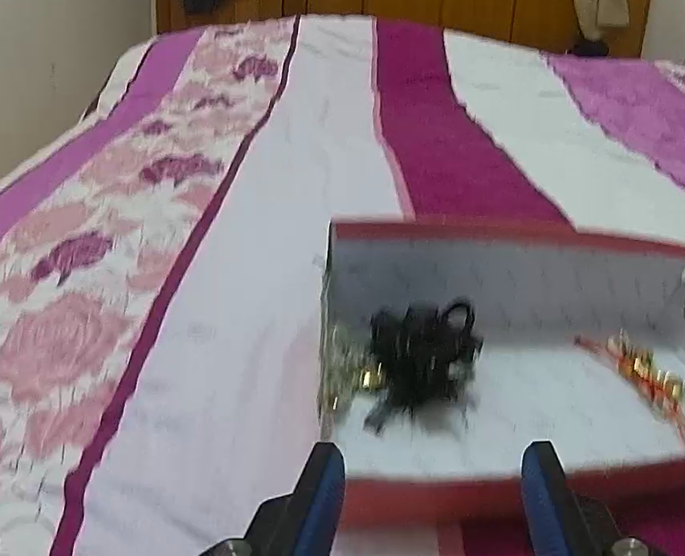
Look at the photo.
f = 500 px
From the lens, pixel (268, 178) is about fifty-seven centimetres away.
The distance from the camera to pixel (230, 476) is twenty-four centimetres.
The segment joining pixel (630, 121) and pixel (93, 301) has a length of one hundred five centimetres.
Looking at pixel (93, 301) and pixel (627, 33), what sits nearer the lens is pixel (93, 301).
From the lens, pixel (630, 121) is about ninety-one centimetres away.
